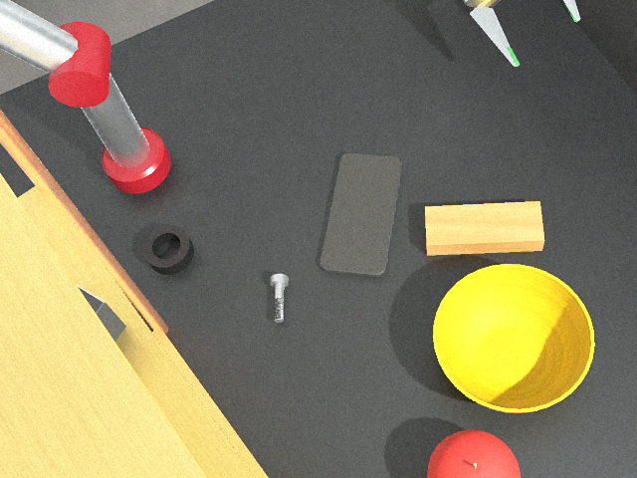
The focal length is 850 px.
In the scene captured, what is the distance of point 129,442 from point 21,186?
2.792 feet

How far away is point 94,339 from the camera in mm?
240

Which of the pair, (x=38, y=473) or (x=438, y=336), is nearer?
(x=38, y=473)

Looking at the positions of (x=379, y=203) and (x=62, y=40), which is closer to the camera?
(x=62, y=40)

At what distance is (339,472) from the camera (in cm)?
80.8

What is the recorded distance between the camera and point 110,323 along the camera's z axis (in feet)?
1.804

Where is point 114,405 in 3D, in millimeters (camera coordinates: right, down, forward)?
(-55, 45, 230)

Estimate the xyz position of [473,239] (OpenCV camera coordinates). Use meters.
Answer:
(0.159, 0.001, 0.876)

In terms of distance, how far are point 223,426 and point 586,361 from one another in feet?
1.149

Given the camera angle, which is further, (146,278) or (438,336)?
(146,278)

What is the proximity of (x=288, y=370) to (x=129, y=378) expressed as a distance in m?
0.636

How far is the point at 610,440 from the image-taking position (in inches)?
31.07

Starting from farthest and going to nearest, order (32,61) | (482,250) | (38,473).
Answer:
(482,250) > (32,61) > (38,473)

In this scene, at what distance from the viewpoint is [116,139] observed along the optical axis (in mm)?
912

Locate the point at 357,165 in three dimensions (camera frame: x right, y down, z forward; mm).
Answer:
(44, -82, 954)

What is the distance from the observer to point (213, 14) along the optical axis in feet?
3.604

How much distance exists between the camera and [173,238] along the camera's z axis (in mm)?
944

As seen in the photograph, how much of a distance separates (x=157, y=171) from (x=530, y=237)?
1.368 ft

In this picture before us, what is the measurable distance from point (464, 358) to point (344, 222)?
7.78 inches

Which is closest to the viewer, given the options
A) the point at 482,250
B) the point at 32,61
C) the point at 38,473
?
the point at 38,473

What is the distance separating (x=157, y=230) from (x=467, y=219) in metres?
0.336

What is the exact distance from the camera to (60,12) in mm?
2420

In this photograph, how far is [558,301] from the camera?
32.32 inches
